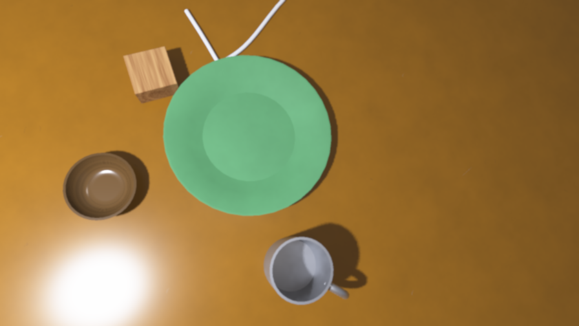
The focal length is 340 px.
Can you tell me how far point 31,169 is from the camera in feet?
1.447

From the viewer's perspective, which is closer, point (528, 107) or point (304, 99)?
point (304, 99)

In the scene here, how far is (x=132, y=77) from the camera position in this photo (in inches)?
17.78

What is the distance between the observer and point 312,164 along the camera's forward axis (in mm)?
484

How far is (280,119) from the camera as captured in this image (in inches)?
19.86

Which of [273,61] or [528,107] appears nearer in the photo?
[273,61]

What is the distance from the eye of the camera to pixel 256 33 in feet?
1.721

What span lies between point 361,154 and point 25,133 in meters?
0.460

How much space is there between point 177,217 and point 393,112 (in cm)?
35.8

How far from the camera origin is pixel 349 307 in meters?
0.469

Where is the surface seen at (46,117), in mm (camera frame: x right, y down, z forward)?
(-324, -61, 457)

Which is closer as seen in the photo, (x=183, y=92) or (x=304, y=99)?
(x=183, y=92)

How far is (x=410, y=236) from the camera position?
50.3 cm

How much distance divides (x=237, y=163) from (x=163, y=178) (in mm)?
101

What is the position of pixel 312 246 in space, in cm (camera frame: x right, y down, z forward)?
(3.0, 10.7, 44.3)

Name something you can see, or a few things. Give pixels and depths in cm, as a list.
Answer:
- plate (247,135): 49.1 cm
- block (151,74): 45.6 cm
- bowl (99,186): 44.6 cm

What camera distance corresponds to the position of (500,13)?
0.616 meters

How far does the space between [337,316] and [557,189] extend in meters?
0.418
